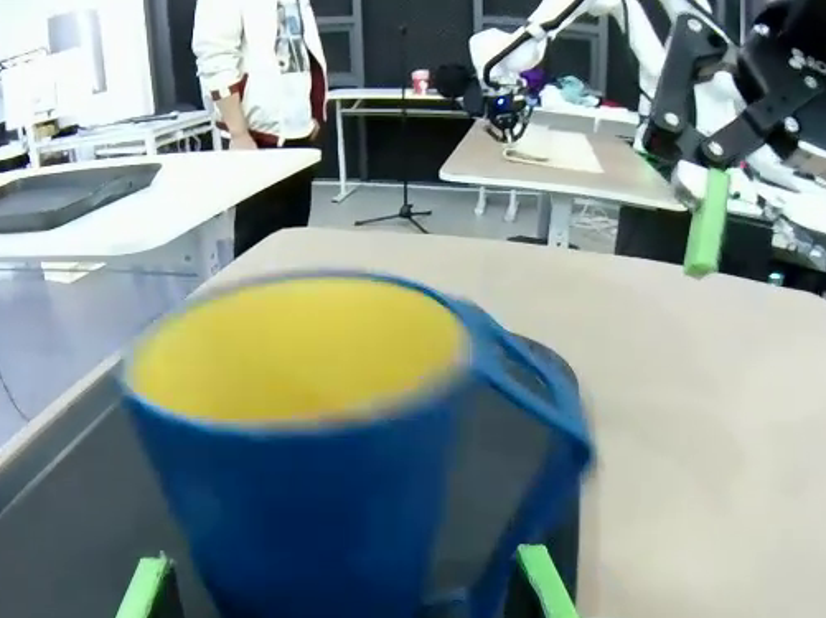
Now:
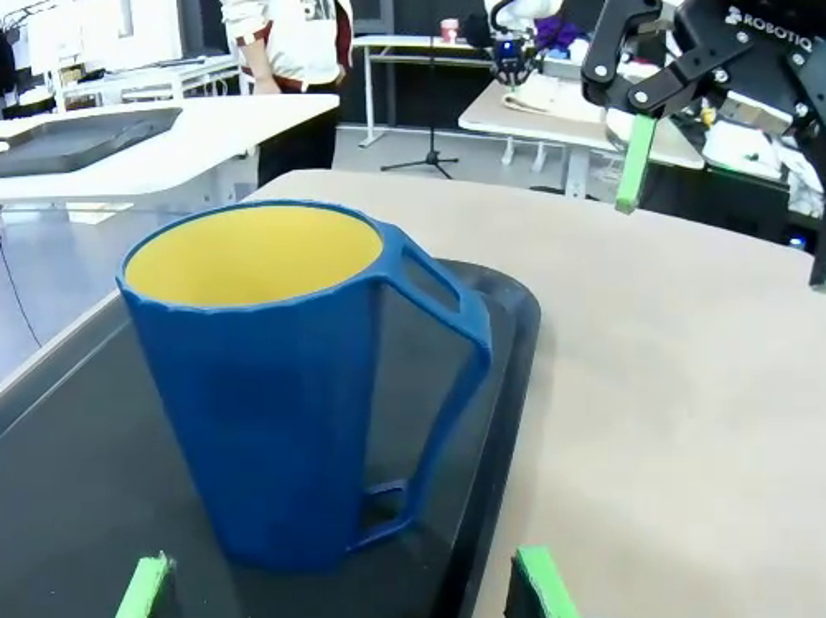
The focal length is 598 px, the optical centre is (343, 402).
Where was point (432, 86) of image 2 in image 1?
[404, 138]
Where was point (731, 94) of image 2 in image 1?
[801, 144]
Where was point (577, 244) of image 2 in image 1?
[593, 300]
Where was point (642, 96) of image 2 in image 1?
[717, 148]
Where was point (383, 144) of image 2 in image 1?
[355, 198]
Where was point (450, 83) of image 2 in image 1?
[423, 134]
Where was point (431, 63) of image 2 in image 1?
[402, 115]
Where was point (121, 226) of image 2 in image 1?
[96, 285]
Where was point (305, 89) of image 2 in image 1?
[282, 144]
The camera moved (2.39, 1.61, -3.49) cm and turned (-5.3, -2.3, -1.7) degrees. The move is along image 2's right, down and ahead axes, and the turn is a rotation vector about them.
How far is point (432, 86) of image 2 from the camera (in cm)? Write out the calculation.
Match in image 1: (404, 138)
Lens distortion: too large to triangulate
Estimated depth: about 384.6 cm
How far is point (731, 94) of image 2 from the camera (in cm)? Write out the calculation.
Match in image 1: (801, 144)
Lens distortion: too large to triangulate
Estimated depth: about 17.9 cm
